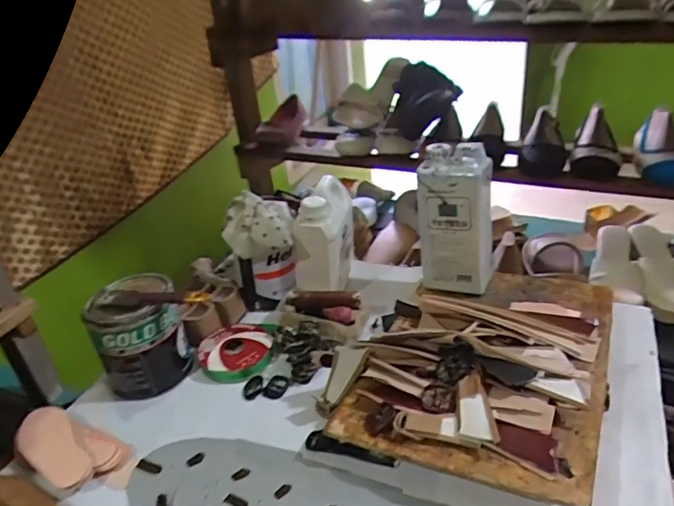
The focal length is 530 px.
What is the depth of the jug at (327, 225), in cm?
82.2
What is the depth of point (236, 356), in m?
0.721
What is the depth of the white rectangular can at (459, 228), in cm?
72.6
